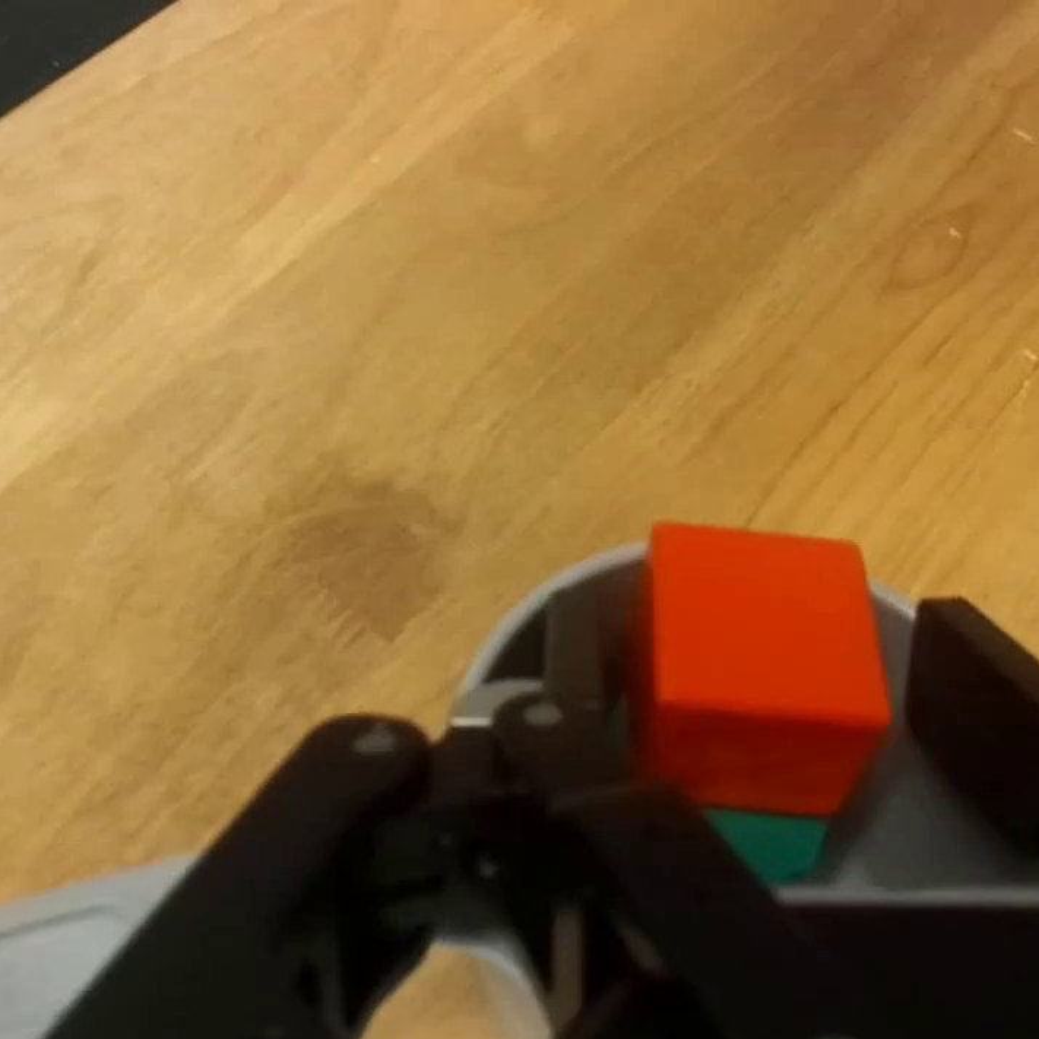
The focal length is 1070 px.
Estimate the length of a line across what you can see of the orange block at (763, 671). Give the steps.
Actual span ≈ 4.3 cm
Endpoints: (750, 810), (777, 535)
Span in pixels = √((777 - 750)² + (810 - 535)²) = 276 px
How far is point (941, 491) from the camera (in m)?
0.243
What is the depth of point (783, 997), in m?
0.074
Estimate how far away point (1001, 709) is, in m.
0.137
